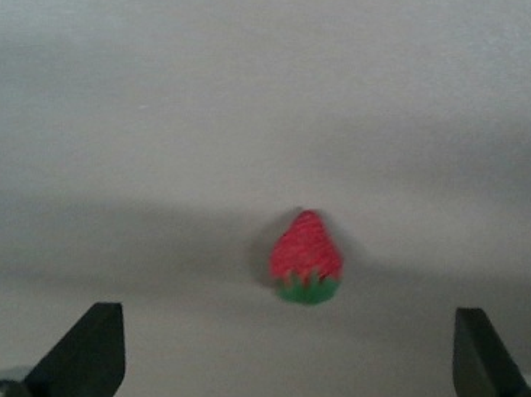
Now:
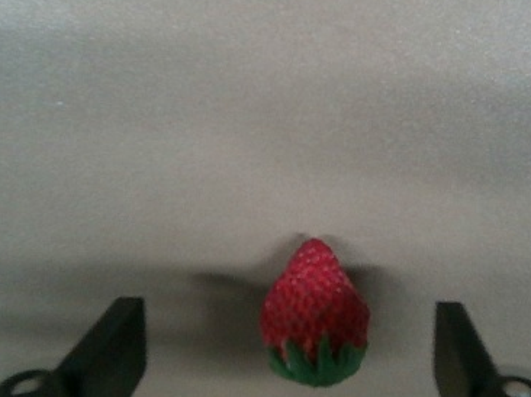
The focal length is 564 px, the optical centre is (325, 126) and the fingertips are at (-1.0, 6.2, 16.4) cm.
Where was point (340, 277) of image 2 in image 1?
[327, 236]
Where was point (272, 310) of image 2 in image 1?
[278, 253]
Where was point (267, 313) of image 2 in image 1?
[275, 255]
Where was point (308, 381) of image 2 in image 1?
[300, 301]
